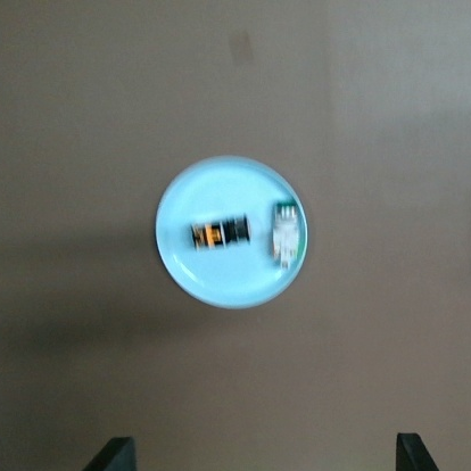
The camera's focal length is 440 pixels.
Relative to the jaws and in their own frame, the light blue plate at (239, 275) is 65 mm to the left, 29 mm up and 412 mm forward.
